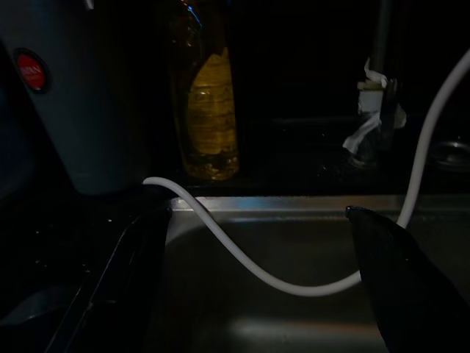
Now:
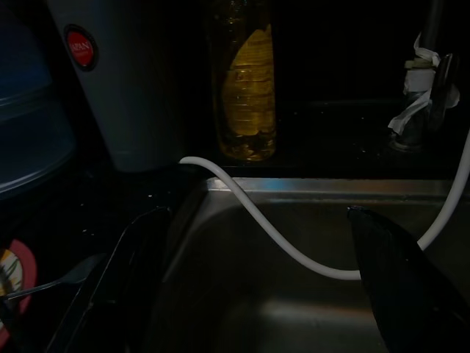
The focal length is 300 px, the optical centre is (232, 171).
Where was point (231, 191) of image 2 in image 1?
[195, 211]
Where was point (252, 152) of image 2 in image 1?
[217, 171]
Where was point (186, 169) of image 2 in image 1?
[149, 190]
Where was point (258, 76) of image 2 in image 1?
[218, 97]
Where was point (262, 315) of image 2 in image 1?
[231, 334]
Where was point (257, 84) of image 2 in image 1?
[217, 104]
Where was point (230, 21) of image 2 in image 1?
[189, 43]
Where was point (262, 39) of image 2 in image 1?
[220, 61]
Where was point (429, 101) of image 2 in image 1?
[380, 122]
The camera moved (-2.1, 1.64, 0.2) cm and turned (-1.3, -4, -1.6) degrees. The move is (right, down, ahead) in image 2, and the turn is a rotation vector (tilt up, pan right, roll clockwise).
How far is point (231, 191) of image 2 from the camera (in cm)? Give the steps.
Match in image 1: (195, 211)
Lens distortion: small
Corrected for the turn = (195, 211) rotated by (1.3, 4, 1.6) degrees = (215, 203)
Parallax in x = 215 - 231 = -16 px
Pixels from centre = 215 - 232 = -17 px
Depth = (focal length * move right - pixels from centre * move ahead) / parallax = (300 * (-2.1) - (-17) * 0.2) / (-16) = (-630 - (-3.4)) / (-16) = -626.6 / (-16) = 39.2 cm
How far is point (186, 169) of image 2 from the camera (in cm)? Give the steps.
Match in image 1: (149, 190)
Lens distortion: small
Corrected for the turn = (149, 190) rotated by (1.3, 4, 1.6) degrees = (171, 181)
Parallax in x = 171 - 186 = -15 px
Pixels from centre = 171 - 232 = -61 px
Depth = (focal length * move right - pixels from centre * move ahead) / parallax = (300 * (-2.1) - (-61) * 0.2) / (-15) = (-630 - (-12.2)) / (-15) = -617.8 / (-15) = 41.2 cm
